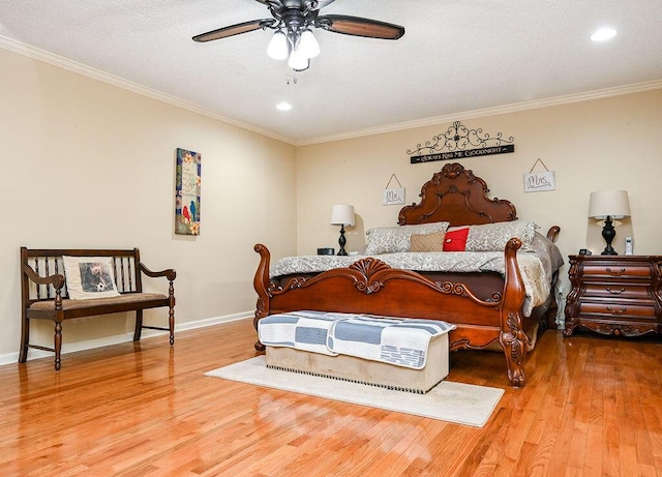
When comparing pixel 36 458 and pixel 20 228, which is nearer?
pixel 36 458

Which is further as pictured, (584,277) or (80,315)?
(584,277)

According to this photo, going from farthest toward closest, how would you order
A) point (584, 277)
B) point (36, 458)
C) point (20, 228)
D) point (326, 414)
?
point (584, 277), point (20, 228), point (326, 414), point (36, 458)

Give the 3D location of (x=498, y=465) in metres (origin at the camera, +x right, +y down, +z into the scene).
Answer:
(0.62, 0.84, 1.70)

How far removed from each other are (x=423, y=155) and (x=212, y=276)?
289cm

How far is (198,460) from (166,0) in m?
2.70

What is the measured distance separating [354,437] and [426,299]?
129cm

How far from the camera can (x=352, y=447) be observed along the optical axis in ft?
6.14

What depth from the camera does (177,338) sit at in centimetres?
435

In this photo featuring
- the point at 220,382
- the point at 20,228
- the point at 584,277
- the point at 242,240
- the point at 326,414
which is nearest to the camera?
the point at 326,414

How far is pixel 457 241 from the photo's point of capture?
453cm

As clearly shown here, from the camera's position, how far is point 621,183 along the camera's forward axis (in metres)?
4.56

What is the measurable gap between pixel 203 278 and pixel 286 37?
9.95 ft

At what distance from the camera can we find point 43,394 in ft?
8.61

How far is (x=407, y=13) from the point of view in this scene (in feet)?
10.2

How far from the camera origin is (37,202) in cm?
362

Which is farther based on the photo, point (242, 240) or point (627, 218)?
point (242, 240)

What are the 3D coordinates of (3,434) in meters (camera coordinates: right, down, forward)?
(-1.45, 0.86, 2.03)

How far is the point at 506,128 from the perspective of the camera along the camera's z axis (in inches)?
203

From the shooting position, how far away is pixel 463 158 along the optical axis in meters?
5.37

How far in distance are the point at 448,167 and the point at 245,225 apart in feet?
8.29

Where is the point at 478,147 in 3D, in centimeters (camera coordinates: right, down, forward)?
(170, -105, 530)

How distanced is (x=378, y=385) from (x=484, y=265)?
102 centimetres
